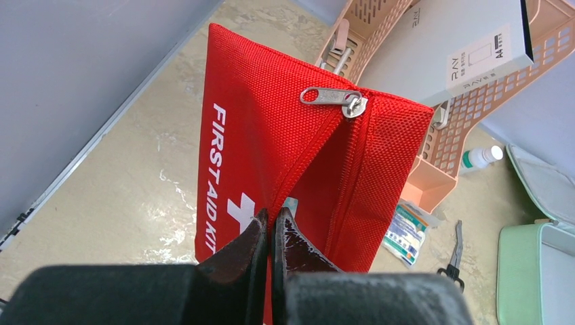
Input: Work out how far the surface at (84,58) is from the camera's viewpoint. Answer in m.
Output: about 0.364 meters
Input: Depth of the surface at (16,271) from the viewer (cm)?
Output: about 37.5 centimeters
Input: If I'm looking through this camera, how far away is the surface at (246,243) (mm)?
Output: about 98 millimeters
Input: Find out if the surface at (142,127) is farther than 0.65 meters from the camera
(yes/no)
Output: no
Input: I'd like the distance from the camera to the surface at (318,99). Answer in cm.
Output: about 11.4 centimeters
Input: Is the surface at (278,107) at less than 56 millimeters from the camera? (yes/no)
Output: no
